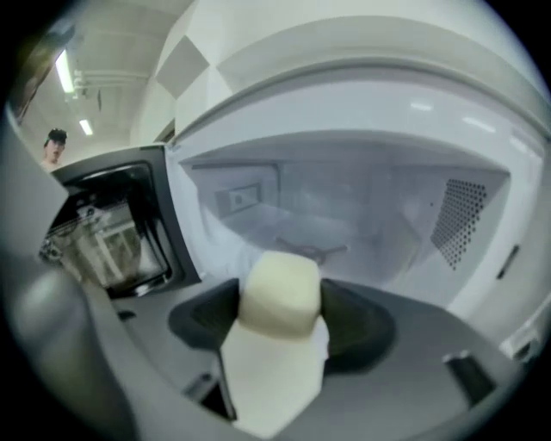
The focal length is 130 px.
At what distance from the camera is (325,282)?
82 millimetres

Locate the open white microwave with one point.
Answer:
(370, 214)

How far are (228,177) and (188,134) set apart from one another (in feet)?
0.441

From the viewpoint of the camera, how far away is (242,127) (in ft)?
0.239

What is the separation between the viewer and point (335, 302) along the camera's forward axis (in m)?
0.066

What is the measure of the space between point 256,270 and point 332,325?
65 millimetres

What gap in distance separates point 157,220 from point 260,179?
23.7cm

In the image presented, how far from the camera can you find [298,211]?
0.356m

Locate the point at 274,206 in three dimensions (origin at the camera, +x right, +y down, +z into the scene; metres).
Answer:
(-0.008, -0.031, 0.368)

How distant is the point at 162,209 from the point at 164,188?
0.098 feet

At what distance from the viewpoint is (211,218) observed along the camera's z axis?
0.715 ft

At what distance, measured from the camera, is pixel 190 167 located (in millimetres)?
160

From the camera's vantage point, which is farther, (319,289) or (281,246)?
(281,246)

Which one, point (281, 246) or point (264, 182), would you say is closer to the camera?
point (281, 246)

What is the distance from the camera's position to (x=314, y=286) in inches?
3.32

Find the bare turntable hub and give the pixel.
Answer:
(311, 251)

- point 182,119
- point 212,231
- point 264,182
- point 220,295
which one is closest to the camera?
point 220,295

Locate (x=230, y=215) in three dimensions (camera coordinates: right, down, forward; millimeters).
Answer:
(-98, -3, 262)

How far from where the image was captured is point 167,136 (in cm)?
104.2
